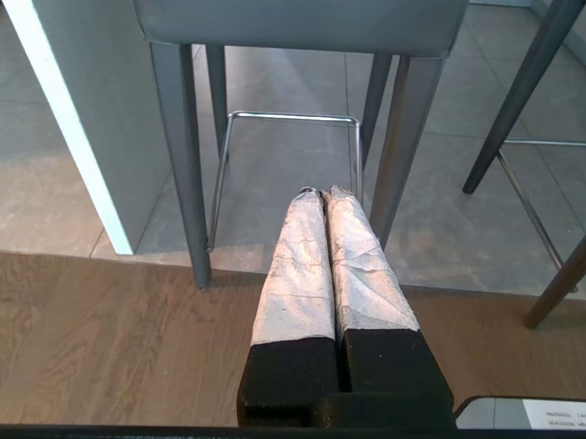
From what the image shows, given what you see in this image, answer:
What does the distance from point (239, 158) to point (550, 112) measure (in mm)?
1117

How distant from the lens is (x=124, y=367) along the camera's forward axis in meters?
0.72

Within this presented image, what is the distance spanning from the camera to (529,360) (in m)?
0.78

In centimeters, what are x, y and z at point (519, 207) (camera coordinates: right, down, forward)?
(60.7, -3.3, 107.1)

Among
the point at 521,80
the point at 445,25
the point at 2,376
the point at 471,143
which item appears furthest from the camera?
the point at 471,143

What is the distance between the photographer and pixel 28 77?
55.35 inches

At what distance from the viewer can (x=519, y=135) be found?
1312mm

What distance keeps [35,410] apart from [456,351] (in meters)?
0.78

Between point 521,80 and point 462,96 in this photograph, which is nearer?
point 521,80

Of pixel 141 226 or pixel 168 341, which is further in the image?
pixel 141 226

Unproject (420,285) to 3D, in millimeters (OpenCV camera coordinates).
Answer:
(282, 147, 882)

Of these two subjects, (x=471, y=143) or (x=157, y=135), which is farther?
(x=471, y=143)

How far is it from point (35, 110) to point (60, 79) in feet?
2.80

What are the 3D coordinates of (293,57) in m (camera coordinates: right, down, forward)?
(0.001, -0.649, 1.600)

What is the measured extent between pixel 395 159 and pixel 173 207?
620 millimetres

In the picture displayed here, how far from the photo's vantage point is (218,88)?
3.140 ft

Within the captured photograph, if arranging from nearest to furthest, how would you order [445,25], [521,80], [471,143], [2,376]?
[445,25], [2,376], [521,80], [471,143]

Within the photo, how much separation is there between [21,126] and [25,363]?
0.81 m

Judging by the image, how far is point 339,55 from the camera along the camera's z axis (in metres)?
1.63

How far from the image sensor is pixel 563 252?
97.2 cm

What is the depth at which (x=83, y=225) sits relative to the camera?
94.6 cm

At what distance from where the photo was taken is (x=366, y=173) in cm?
114.5

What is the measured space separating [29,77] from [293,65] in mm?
966
